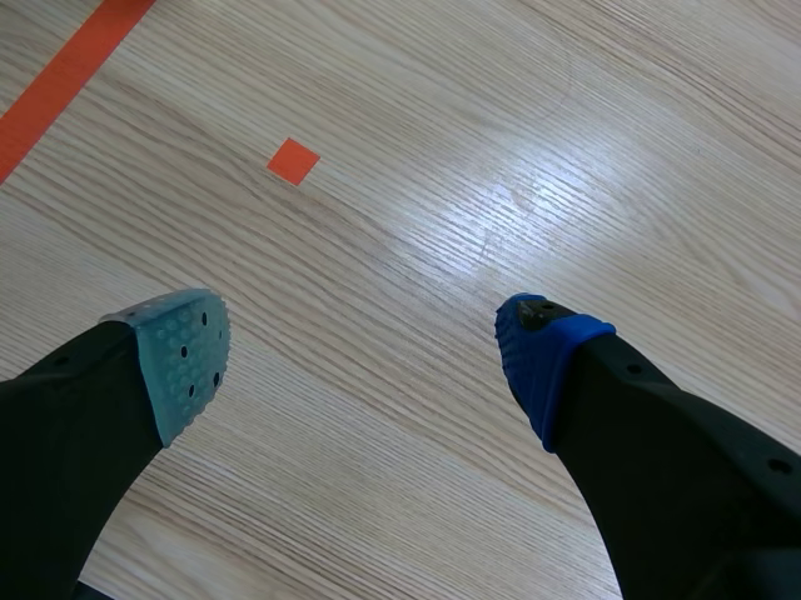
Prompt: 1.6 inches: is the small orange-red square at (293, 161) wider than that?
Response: no

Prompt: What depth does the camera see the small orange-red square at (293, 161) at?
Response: 10.0 inches

